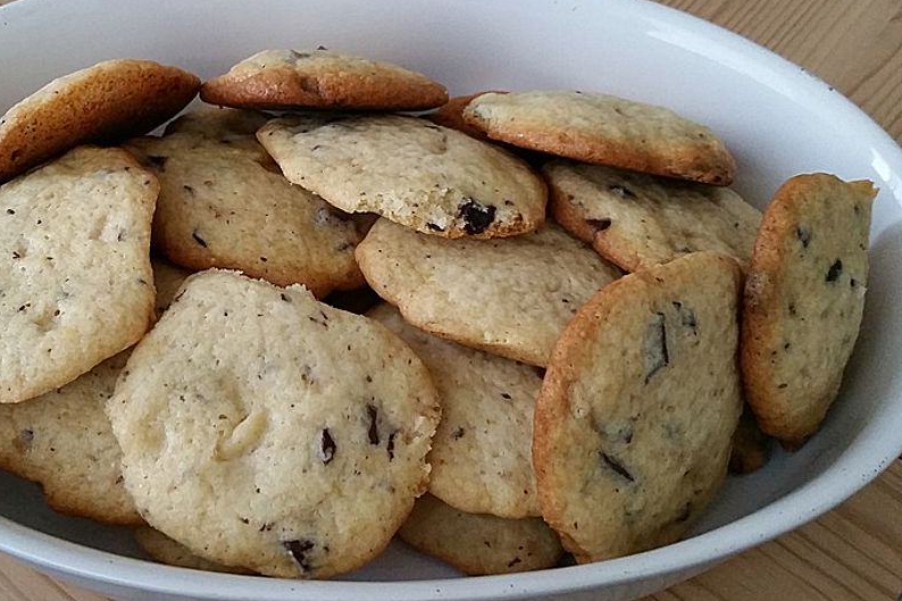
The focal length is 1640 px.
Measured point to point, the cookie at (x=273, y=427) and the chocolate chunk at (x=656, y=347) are 3 inches apart.
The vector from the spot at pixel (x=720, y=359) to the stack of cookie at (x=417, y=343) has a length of 3 inches.
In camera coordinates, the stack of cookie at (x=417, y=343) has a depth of 16 inches.
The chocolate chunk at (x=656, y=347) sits 15 inches from the camera.
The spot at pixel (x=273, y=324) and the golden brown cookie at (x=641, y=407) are 3 inches apart.
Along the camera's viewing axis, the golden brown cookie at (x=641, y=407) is 15 inches out.
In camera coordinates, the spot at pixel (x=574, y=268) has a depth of 16 inches.
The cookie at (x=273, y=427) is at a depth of 15 inches.
